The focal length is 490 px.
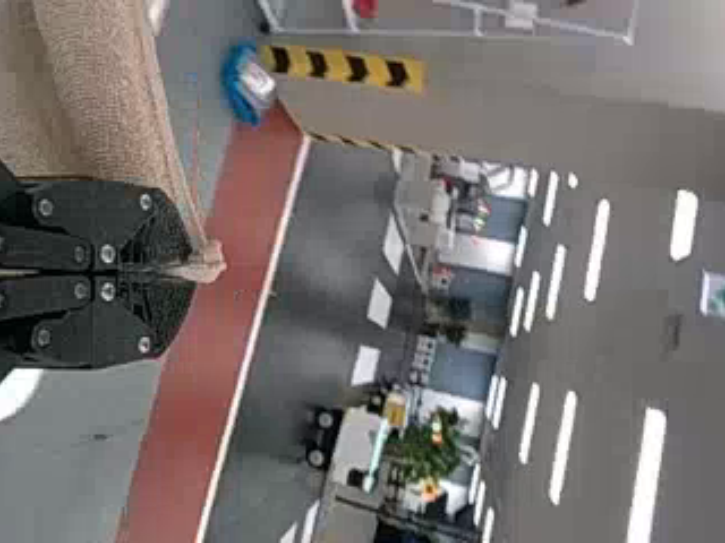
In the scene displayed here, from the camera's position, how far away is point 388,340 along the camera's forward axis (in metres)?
9.331

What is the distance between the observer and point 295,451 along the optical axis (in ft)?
14.884

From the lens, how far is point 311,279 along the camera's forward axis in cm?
395.2

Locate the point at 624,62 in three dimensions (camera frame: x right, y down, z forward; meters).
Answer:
(1.059, -0.849, 1.981)

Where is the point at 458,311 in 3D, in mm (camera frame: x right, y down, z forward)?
(2908, 1204, 14940)

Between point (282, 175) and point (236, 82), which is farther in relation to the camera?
point (282, 175)

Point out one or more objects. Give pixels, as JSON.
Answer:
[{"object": "towel", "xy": [103, 91]}]

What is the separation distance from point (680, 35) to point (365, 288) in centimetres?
462.6

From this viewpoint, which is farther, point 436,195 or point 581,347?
point 436,195

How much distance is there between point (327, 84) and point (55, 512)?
6.709 ft

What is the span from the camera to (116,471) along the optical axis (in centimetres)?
191.1

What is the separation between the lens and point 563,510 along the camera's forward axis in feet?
17.085

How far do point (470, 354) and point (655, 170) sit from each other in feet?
42.585

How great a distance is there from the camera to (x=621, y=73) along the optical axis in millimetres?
1976

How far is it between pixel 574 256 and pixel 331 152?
5176 mm

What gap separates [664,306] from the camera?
3.783 m

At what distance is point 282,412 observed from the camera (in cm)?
392.6

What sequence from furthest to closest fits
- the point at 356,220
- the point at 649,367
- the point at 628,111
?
1. the point at 356,220
2. the point at 649,367
3. the point at 628,111
